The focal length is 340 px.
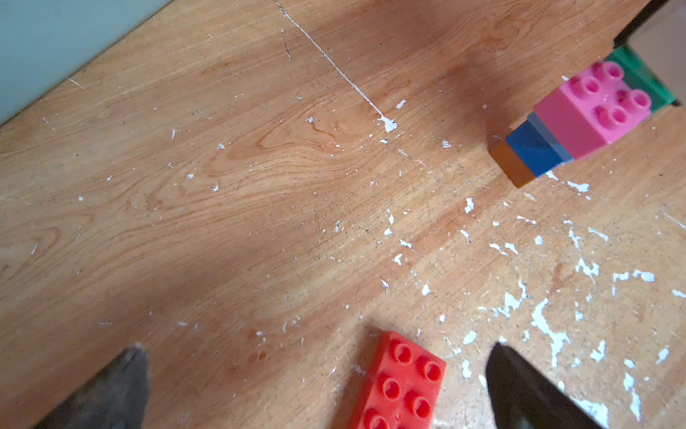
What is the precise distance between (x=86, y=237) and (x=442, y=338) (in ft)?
0.704

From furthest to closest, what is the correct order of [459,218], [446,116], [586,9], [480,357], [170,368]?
[586,9] → [446,116] → [459,218] → [480,357] → [170,368]

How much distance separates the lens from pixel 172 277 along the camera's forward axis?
0.194m

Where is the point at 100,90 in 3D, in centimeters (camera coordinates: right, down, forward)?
(-16.8, -8.0, 21.4)

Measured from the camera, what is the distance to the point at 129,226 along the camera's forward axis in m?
0.195

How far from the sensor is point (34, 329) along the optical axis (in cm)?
17.3

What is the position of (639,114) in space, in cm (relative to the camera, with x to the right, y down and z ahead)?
(14.1, -4.6, 17.3)

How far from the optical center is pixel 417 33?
11.14 inches

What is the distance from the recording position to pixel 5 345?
169 mm

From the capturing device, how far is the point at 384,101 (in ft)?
0.842

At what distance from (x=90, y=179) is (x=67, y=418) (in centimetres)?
17.3

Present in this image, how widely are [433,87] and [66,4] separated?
0.251m

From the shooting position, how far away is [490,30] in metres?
0.300

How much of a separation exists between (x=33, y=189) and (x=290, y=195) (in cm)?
15.4

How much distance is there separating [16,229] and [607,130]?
314mm

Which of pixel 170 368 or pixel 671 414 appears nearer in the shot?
pixel 170 368

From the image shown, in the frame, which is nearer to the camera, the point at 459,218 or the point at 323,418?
the point at 323,418

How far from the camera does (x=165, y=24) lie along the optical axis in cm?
23.8

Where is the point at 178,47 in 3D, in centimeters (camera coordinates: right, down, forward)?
(-12.4, -11.7, 23.5)

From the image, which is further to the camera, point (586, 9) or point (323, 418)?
point (586, 9)

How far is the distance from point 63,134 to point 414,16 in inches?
11.08

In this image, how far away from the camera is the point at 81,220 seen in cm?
19.1

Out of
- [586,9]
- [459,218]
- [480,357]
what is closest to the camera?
[480,357]
